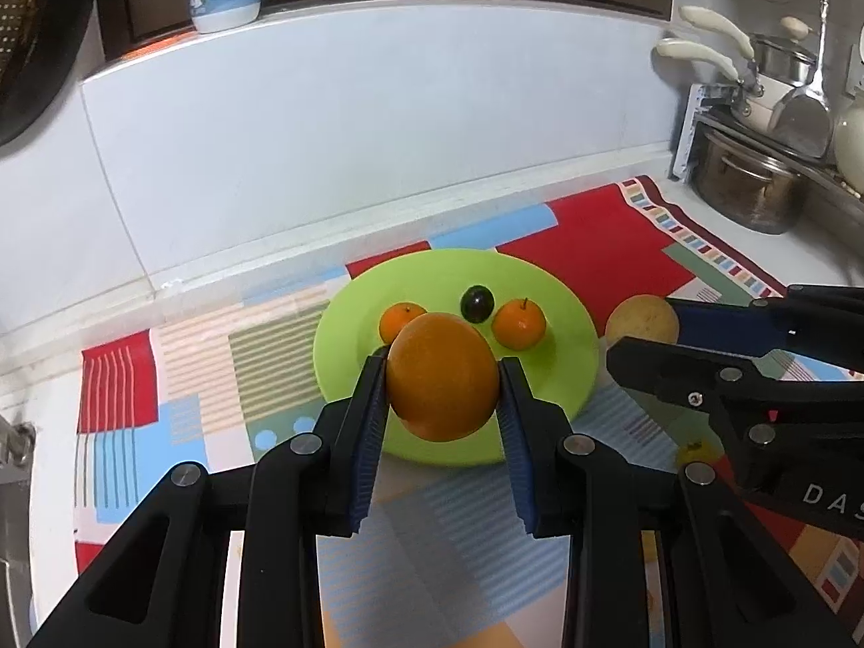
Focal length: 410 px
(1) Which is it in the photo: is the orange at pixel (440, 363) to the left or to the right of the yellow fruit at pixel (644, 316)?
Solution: Left
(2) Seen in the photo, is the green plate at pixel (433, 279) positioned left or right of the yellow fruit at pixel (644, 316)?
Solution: Left
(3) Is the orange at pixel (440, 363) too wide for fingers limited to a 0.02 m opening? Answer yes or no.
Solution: Yes
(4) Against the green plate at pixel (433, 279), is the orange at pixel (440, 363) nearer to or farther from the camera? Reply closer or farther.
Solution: Closer
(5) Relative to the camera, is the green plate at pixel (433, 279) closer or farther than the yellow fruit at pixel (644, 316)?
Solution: Farther
